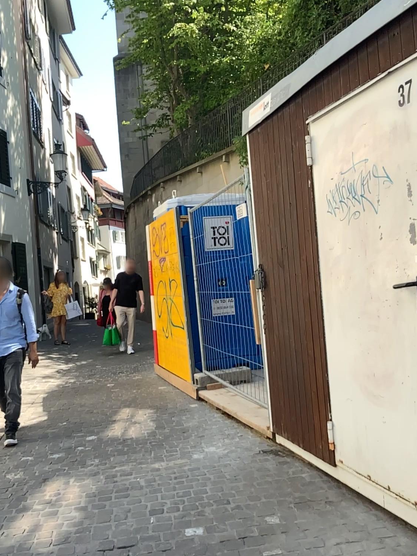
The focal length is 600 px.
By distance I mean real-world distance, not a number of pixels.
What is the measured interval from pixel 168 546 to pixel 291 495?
2.84 feet

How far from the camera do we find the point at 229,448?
447 centimetres

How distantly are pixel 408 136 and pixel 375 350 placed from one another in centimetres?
105

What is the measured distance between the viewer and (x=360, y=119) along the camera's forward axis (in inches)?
116

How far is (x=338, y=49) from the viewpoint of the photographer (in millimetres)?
3092

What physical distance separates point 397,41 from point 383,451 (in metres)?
1.93

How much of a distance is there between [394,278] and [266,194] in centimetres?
156

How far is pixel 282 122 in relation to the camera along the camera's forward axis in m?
3.83

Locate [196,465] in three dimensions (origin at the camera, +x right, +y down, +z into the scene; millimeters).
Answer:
(-84, 1312, 4136)

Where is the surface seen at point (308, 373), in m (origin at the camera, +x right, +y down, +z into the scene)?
(0.63, 0.60, 3.76)

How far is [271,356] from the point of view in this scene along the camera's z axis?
403cm

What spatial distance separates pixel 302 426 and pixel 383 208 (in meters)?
1.69

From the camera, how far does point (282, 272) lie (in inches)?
153

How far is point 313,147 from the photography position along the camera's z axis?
3460mm

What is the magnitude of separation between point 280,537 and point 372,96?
217cm

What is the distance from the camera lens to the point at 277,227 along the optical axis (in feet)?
12.9

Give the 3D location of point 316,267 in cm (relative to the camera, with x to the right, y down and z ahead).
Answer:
(64, -6, 357)

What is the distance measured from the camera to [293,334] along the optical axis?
3817 mm
